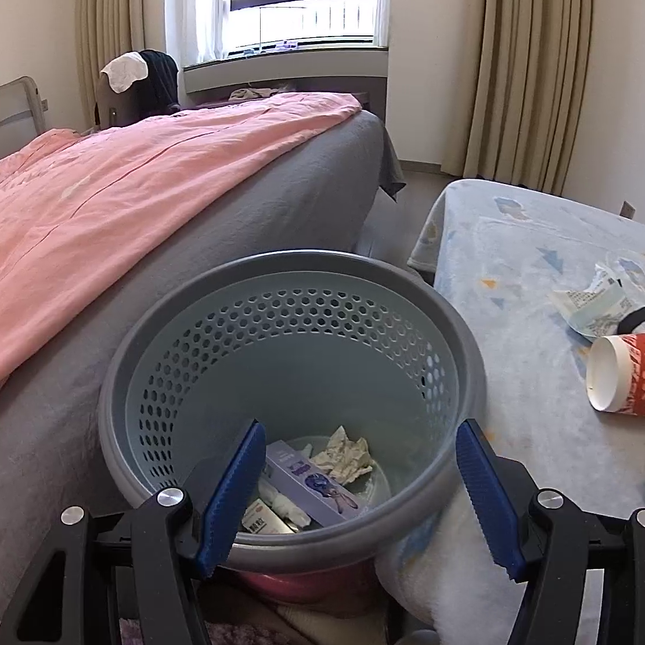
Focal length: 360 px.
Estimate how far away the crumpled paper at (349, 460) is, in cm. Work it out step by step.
Physical size: about 6.3 cm
Opposite edges: (328, 440), (365, 475)
Size in the image = sqrt((365 - 328)^2 + (475 - 440)^2) = 51 px
Depth = focal length * physical size / size in the image = 360 * 6.3 / 51 = 44.5 cm
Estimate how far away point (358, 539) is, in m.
0.144
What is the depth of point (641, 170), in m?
0.927
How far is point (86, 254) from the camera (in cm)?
25.2
